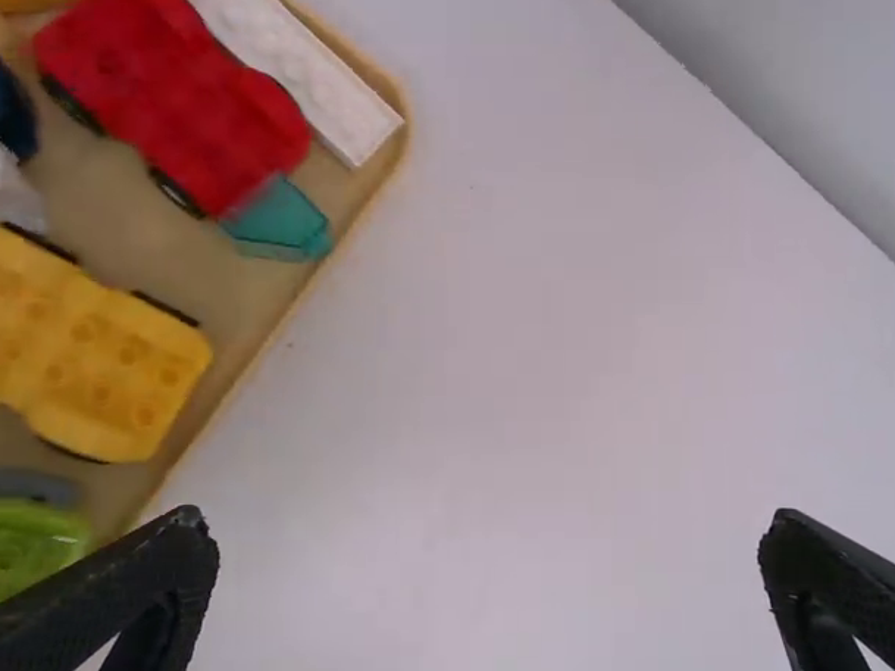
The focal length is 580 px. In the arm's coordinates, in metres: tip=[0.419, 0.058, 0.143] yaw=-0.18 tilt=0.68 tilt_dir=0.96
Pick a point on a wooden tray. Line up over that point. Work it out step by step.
Wooden tray: at (137, 224)
Where the gripper would land: (362, 464)
Offset right in the image ≈ -0.096 m
Offset up in the image ≈ 0.101 m
Image right, in the arm's axes = (cos(yaw), sin(yaw)) = (cos(-0.18), sin(-0.18)) = (0.984, -0.179)
Image up, in the arm's axes = (-sin(yaw), cos(yaw)) = (0.179, 0.984)
Move = offset right · image right + offset up · image up = -0.096 · (0.984, -0.179) + 0.101 · (0.179, 0.984) = (-0.076, 0.117) m
Target = tip + move = (0.419, 0.058) + (-0.076, 0.117) = (0.343, 0.175) m
Distance to move = √((-0.076)² + 0.117²) = 0.140 m
Lined up before the move (within 0.02 m)? 0.140 ≥ 0.02, so no
